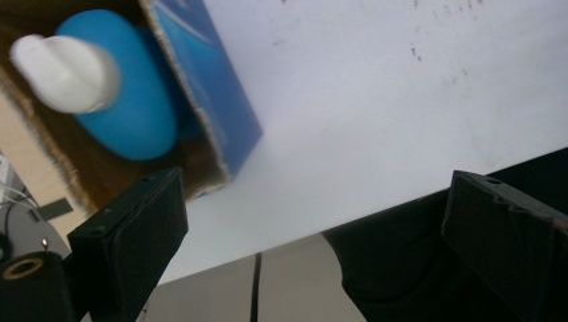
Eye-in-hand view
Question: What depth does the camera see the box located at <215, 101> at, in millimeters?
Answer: I'd say 193 millimeters.

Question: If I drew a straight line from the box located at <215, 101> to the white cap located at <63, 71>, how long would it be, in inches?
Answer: It's about 3.4 inches.

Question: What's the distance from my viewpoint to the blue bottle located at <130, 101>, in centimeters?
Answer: The blue bottle located at <130, 101> sits about 14.9 centimeters away.

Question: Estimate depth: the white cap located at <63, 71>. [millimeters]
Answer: Its depth is about 121 millimeters.

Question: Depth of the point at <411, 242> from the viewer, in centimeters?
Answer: Looks like 44.0 centimeters.

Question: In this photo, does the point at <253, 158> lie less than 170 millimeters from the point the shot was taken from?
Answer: No

